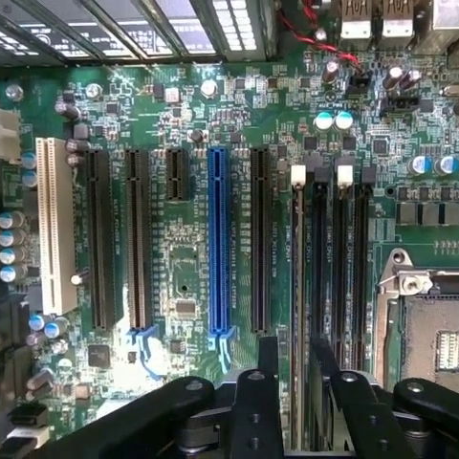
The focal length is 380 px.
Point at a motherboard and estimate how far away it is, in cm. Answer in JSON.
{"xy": [212, 207], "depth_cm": 18.3}
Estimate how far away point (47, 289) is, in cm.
18.2
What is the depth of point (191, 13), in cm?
14.1
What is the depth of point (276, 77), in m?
0.183
